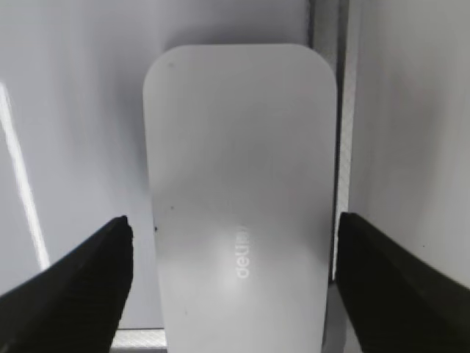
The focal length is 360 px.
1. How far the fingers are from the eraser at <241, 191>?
16 mm
